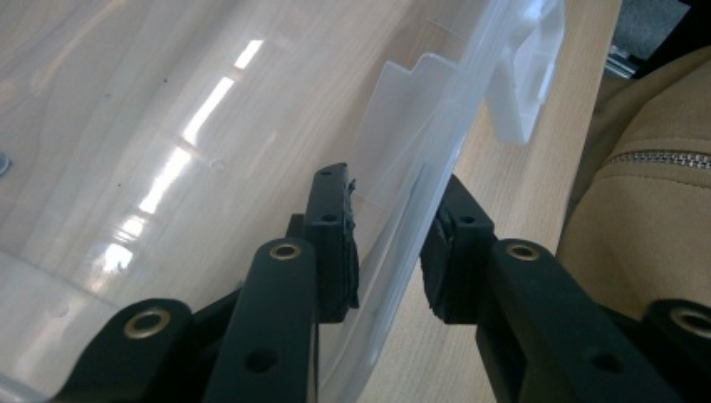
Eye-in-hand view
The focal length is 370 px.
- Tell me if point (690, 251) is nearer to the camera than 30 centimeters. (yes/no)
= yes
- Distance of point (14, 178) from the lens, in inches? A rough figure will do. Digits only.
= 6
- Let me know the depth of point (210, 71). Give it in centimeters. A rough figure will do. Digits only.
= 18
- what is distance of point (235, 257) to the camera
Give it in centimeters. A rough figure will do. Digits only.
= 16
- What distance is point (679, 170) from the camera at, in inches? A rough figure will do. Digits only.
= 7
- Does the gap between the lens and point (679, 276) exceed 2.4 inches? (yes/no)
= yes
